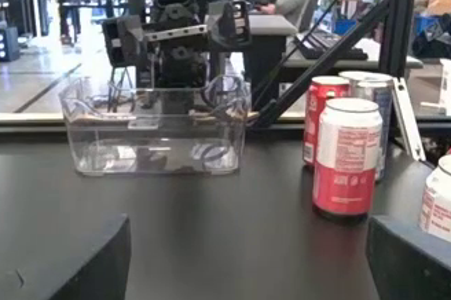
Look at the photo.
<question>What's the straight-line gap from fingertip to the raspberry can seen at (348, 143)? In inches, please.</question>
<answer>About 14.8in.</answer>
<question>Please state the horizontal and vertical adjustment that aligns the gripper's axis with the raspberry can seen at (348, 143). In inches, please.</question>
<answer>Right: 4.9in, down: 3.5in.</answer>
